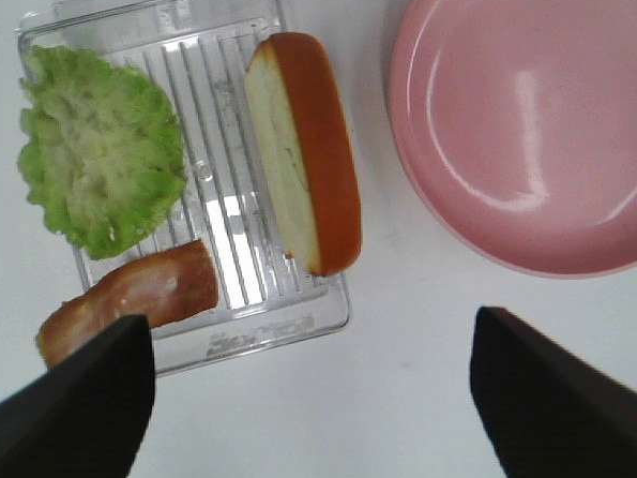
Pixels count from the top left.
Could you tell me how far apart the bread near (x=301, y=152) and the point at (x=400, y=375) really are? Tell me briefly. Just about 20.1 cm.
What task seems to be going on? handling toy-like sandwich ingredients
Tell me the distance from the viewpoint to the point at (x=134, y=177). Tell me briefly. About 30.3 cm from the camera.
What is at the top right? a round pink dish
Guess how far the bread near (x=301, y=152) is from the lens. Tell me briefly. Roughly 18.4 cm.
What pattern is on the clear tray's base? parallel raised ridges
Which sits closer to the camera, the point at (x=86, y=18) or the point at (x=517, y=408), in this frame? Answer in a sentence. The nearer one is the point at (x=517, y=408).
